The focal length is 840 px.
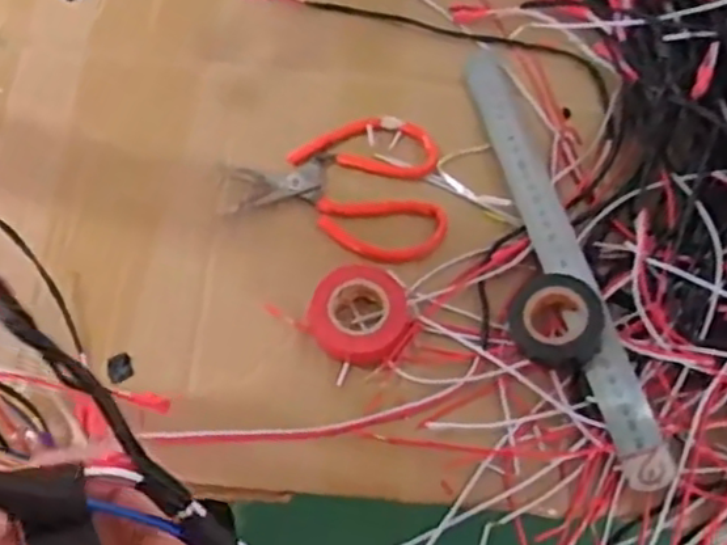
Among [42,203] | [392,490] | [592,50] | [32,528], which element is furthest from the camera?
[592,50]

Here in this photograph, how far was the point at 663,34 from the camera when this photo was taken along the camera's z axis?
593 mm

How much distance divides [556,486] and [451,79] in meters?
0.29

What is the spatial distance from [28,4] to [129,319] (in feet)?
0.88

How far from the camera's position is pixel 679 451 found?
484 mm

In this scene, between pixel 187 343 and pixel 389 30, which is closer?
pixel 187 343

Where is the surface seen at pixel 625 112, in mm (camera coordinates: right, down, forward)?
(182, -112, 590)

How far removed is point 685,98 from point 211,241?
33.1cm

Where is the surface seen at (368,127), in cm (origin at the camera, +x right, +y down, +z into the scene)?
(0.4, -10.0, 57.9)

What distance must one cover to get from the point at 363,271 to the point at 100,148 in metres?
0.20

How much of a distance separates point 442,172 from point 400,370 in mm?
146

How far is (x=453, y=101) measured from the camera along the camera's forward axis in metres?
0.59

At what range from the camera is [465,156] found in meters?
0.58

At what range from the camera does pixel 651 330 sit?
1.642 feet

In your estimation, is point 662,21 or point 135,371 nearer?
point 135,371

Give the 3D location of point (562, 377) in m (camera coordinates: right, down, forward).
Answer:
(0.121, 0.064, 0.513)

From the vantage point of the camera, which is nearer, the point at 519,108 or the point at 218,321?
the point at 218,321

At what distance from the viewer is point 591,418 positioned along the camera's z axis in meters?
0.50

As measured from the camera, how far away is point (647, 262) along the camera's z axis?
1.719 ft

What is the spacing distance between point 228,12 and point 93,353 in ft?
0.89

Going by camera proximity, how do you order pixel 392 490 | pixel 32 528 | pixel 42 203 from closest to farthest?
pixel 32 528 → pixel 392 490 → pixel 42 203

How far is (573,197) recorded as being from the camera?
1.865ft

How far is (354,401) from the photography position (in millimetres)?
507
